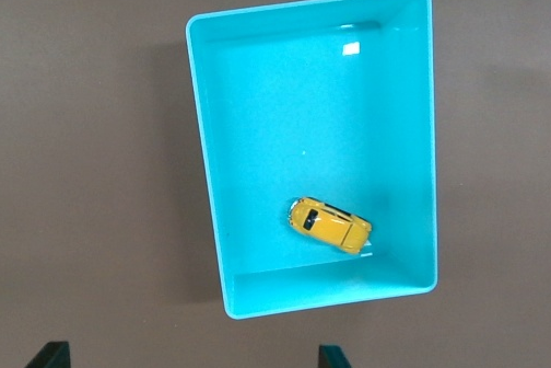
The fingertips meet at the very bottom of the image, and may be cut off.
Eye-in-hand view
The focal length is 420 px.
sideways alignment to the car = Right 0.142 m.
